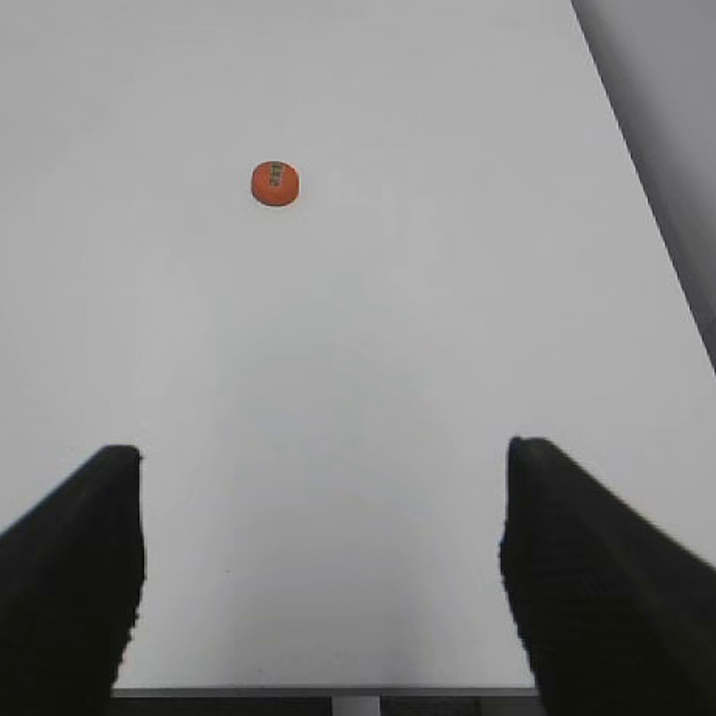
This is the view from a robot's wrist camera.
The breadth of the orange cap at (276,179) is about 28 millimeters.
